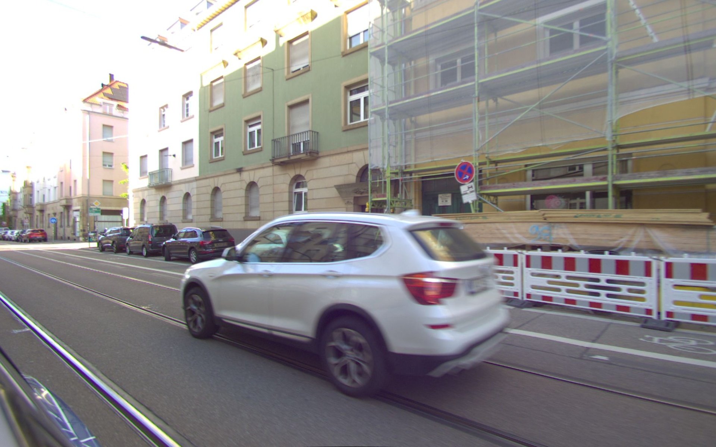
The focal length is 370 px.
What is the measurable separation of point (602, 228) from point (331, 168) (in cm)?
1125

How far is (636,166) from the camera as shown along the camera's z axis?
941cm

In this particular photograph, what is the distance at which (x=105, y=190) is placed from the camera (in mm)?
44737

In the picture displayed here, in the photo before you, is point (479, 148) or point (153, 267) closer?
point (479, 148)

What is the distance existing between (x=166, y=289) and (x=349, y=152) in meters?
8.85

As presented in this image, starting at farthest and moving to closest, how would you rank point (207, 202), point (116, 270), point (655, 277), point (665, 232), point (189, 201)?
1. point (189, 201)
2. point (207, 202)
3. point (116, 270)
4. point (665, 232)
5. point (655, 277)

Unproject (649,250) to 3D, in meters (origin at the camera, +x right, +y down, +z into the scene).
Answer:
(5.21, 0.48, 6.53)

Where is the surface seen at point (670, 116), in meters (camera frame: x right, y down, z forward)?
(7.71, -2.49, 9.02)

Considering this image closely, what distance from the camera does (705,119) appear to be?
862cm

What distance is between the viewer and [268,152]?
19.6m

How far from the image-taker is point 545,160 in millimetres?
10772

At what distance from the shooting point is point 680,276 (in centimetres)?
563

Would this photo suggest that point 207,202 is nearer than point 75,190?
Yes

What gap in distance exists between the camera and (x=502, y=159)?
11.6 metres

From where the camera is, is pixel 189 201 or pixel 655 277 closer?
pixel 655 277

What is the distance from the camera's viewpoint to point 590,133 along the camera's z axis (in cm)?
1009

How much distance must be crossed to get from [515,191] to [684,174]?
3296 mm

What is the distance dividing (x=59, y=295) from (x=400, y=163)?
10949 millimetres

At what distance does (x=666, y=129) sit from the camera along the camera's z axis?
9.06 metres

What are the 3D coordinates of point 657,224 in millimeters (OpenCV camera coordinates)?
(5335, 38, 6515)

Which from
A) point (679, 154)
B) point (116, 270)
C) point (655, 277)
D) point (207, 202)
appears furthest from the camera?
point (207, 202)

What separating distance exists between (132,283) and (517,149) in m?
11.5

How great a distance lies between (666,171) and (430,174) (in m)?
6.43
